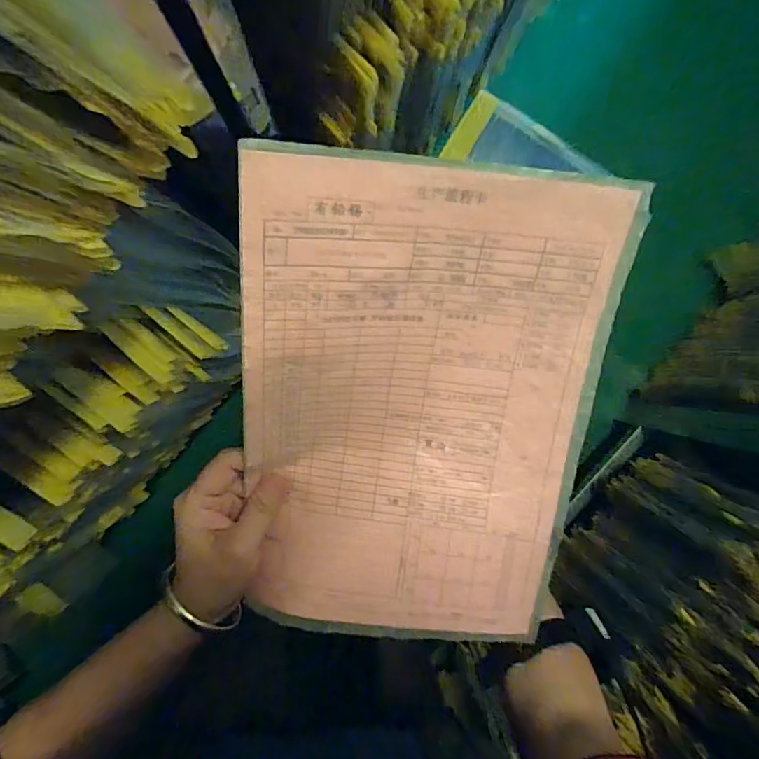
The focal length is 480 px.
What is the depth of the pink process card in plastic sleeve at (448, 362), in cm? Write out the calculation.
Edges: (444, 161), (444, 639)
True size ≈ 29.2 cm
Size in the image = 639 − 161 = 478 px
Depth = focal length × true size / size in the image = 480 × 29.2 / 478 = 29.3 cm
